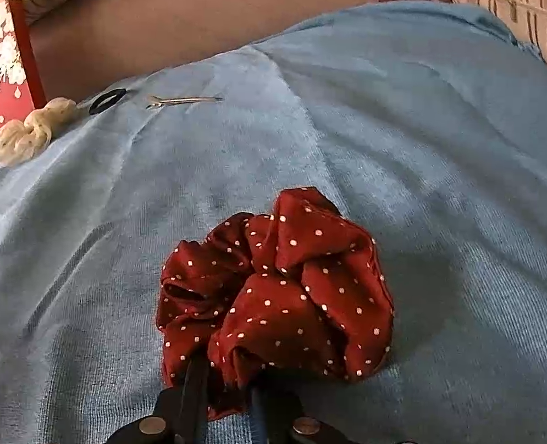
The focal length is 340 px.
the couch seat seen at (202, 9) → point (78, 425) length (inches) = 20.6
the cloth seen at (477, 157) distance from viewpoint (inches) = 6.8
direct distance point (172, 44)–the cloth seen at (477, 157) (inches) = 17.9
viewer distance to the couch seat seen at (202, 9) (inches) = 16.9
